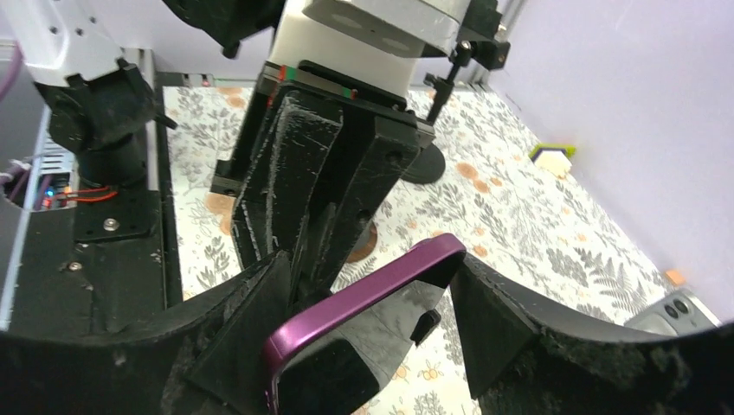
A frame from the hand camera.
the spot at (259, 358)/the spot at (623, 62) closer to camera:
spot at (259, 358)
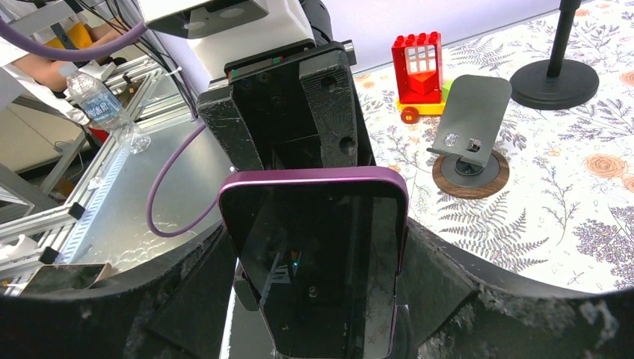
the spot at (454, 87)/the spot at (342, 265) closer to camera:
spot at (342, 265)
